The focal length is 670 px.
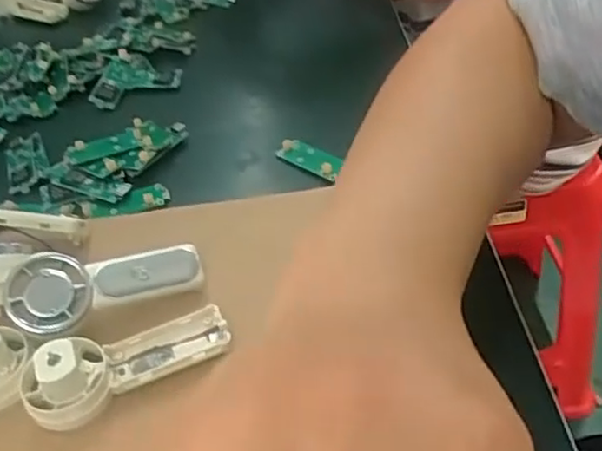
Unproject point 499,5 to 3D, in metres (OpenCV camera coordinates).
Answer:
(0.086, -0.096, 0.297)

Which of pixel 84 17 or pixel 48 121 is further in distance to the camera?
pixel 84 17

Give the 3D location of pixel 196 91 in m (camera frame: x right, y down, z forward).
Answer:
(-0.078, -0.100, 0.502)

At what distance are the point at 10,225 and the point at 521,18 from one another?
0.28 metres

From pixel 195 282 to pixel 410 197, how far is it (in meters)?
0.14

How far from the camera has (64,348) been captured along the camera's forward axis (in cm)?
28.8

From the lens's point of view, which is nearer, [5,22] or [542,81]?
[542,81]

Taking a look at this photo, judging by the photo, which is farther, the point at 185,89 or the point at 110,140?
the point at 185,89

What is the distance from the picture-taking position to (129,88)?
502 mm

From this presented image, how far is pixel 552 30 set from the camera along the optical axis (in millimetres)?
274

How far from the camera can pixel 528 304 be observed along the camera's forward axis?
3.926 ft

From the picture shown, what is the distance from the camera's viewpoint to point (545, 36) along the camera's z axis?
277 millimetres

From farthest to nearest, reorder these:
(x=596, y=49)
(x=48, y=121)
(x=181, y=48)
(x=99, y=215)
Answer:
(x=181, y=48) → (x=48, y=121) → (x=99, y=215) → (x=596, y=49)

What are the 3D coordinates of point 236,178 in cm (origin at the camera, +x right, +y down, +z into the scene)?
(-4.0, -2.9, 41.7)

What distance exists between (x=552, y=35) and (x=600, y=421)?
96.1 centimetres

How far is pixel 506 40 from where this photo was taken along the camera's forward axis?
0.28 meters

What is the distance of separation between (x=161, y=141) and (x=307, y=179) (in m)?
0.10

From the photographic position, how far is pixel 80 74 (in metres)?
0.51

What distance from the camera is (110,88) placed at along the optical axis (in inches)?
19.34

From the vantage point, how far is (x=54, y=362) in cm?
28.5

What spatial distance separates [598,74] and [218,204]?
21.2cm

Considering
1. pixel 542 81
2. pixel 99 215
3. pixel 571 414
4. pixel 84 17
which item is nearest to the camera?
pixel 542 81

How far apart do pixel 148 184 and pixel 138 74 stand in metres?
0.13
